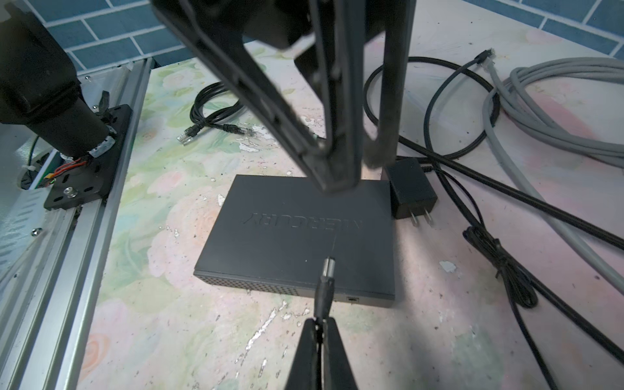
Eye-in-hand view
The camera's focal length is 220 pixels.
Relative to the camera, the flat dark-grey rectangular switch box at x=287, y=243 sits at a depth of 18.6 cm.
Relative to the camera, the black cylindrical barrel plug at x=325, y=283 sits at a depth of 9.5 cm.
Relative to the camera, the surface at x=133, y=234 sits at a depth of 23.8 cm.
Relative to the camera, the surface at x=540, y=188 sits at a depth of 21.5 cm.
Relative to the camera, the surface at x=421, y=248 sits at a depth of 19.5 cm.
Relative to the camera, the surface at x=144, y=80 sits at a depth of 44.1 cm.
The surface at x=182, y=80 appears at a camera distance of 42.5 cm.
